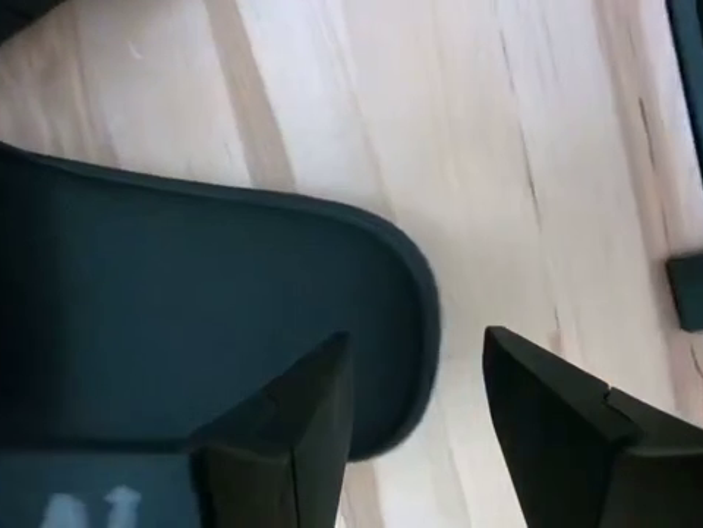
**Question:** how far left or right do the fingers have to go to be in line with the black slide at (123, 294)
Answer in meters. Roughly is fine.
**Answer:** Roughly 0.10 m to the left for the black slide at (123, 294).

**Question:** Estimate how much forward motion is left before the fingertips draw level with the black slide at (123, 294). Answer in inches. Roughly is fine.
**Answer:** I'd say 2 in.

